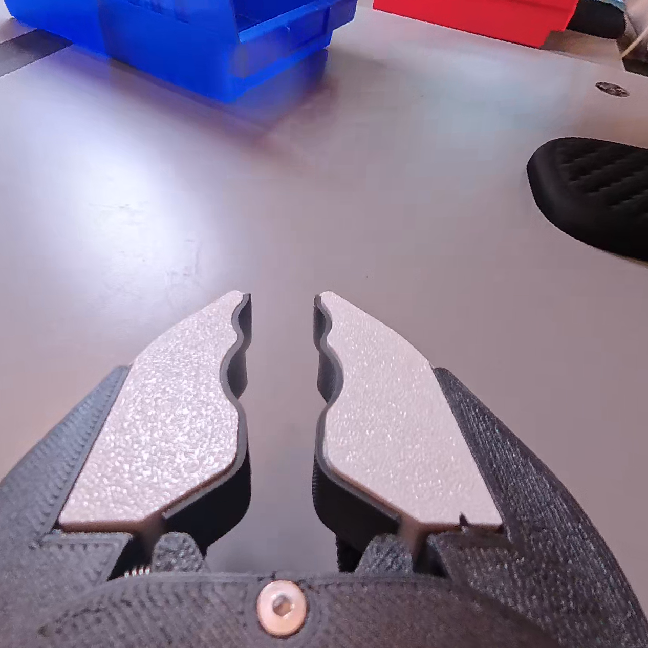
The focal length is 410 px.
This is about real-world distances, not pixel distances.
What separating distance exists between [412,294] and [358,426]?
0.545ft

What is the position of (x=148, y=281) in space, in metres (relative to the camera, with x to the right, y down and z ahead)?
(-0.093, -0.022, 0.208)

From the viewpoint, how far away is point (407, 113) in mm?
378

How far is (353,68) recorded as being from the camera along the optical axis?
425mm

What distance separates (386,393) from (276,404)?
9.8 cm

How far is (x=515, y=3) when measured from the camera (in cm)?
62.7

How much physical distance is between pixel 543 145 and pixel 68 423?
385mm

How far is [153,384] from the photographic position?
3.37 inches

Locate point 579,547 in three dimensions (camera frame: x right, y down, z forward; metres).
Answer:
(0.037, 0.033, 0.064)

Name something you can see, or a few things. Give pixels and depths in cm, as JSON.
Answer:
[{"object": "grey desk", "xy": [58, 260], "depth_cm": 20.5}]

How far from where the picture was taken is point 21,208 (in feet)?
0.734

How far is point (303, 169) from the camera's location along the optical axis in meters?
0.297

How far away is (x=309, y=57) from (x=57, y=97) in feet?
0.808

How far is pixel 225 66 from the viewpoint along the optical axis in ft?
1.021

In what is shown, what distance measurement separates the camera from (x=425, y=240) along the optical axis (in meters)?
0.269
